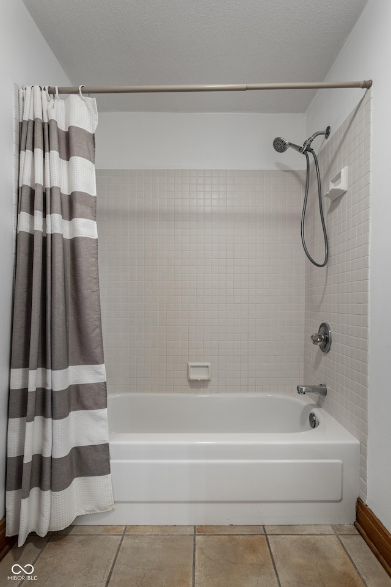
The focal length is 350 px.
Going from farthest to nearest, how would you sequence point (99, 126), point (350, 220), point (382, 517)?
1. point (99, 126)
2. point (350, 220)
3. point (382, 517)

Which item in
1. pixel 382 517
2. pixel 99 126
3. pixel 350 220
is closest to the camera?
pixel 382 517

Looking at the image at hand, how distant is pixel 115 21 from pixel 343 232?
1.56 m

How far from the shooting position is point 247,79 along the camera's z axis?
220cm

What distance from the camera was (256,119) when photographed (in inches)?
99.9

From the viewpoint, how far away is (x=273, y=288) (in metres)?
2.54

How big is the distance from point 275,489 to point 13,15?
244cm

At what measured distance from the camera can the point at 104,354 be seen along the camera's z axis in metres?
2.55

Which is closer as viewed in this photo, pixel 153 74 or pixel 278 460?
pixel 278 460

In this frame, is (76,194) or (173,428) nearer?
(76,194)

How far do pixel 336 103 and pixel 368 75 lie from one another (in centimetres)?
38

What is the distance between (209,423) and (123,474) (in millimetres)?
903

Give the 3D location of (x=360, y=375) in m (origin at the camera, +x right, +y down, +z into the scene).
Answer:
(0.78, 0.39, 1.68)

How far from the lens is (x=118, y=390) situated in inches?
99.1

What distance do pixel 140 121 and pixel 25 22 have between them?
0.96 meters

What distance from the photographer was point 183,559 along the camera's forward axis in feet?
4.74

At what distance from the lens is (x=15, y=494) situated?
150 centimetres

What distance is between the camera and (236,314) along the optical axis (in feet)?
8.27

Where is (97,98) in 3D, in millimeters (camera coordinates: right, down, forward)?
(-649, -1291, 2344)

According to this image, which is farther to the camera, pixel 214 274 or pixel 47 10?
pixel 214 274

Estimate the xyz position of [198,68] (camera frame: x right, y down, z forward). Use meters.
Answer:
(0.02, -1.32, 2.09)

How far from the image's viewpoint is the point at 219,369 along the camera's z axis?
252 cm

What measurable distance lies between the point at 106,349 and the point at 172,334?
0.48 m
